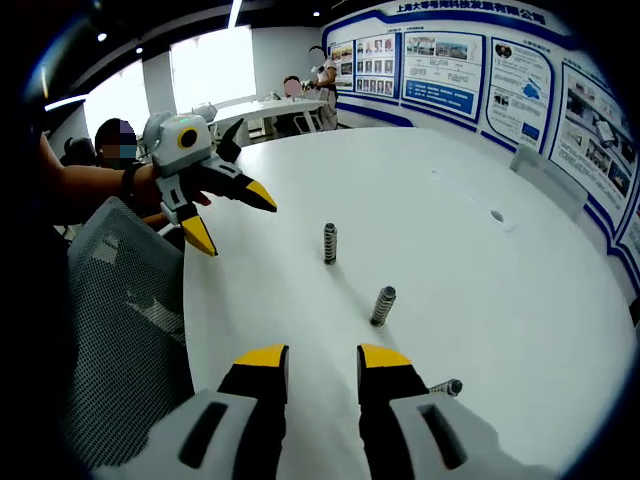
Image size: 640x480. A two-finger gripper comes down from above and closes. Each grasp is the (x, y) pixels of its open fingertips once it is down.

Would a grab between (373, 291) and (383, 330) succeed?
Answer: Yes

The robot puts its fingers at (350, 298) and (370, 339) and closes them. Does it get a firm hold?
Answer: No

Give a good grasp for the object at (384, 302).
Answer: [[363, 301], [401, 316]]

